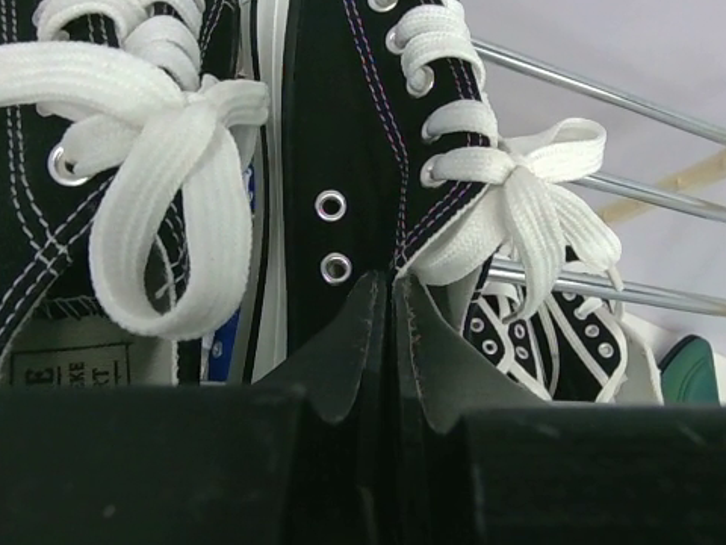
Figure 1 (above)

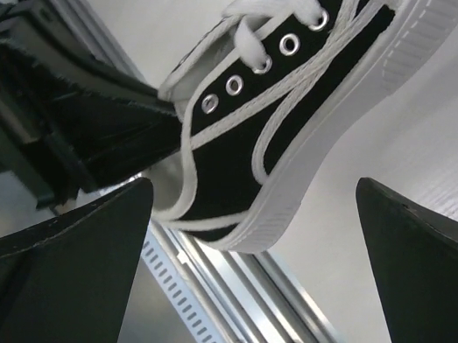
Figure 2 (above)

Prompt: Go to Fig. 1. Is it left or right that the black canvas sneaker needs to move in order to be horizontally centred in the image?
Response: Right.

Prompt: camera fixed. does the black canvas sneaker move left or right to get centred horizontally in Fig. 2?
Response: Left.

